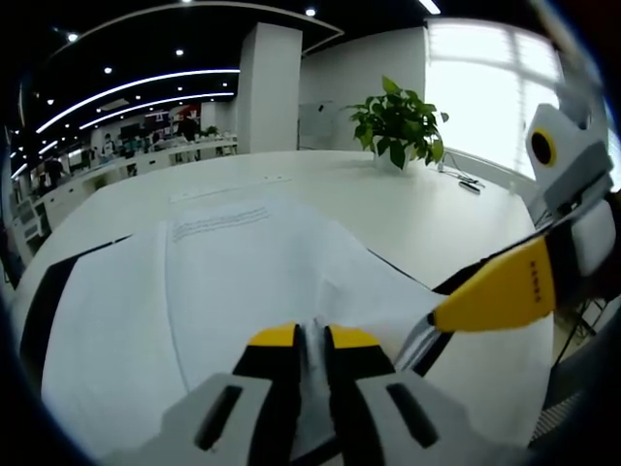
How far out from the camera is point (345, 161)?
82.1 centimetres

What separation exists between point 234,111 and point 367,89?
17.177 feet

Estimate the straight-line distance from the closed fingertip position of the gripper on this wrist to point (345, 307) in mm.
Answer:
28

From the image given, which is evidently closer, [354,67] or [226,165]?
[226,165]

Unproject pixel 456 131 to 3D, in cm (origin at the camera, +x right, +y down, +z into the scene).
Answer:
(153.4, -107.9, 157.5)

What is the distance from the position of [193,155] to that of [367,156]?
4.218m

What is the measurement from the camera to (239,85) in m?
2.382

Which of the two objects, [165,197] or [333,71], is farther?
[333,71]

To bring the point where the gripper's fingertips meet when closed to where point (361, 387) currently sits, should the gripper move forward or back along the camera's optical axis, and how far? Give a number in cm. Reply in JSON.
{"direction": "back", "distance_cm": 6.4}

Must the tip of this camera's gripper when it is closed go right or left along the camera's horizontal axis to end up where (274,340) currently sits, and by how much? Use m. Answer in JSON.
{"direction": "left", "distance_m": 0.021}

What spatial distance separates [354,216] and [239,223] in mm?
168

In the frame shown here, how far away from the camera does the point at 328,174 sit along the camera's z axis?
0.561 metres

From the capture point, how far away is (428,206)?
0.380m

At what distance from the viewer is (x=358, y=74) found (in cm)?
230.7

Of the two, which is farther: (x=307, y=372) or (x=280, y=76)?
(x=280, y=76)

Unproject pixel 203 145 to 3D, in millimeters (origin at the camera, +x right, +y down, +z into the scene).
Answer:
(-1388, -1111, 2150)

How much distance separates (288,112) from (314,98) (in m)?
0.938

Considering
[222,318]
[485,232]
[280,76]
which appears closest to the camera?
[222,318]

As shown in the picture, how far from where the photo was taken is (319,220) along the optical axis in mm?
253

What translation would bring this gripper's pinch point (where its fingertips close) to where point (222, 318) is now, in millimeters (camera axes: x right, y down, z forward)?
(-64, 0, 4)

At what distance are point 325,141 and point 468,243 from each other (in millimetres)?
3280

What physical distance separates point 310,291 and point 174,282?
119 mm

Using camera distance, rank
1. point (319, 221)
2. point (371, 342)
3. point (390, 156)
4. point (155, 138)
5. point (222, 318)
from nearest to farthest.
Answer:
point (371, 342) < point (222, 318) < point (319, 221) < point (390, 156) < point (155, 138)

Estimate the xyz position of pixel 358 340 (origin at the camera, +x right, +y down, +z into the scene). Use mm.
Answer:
(21, 50, 83)

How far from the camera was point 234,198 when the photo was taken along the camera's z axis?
0.351 m

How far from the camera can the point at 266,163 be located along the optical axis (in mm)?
691

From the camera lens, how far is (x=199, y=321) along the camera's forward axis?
0.373 ft
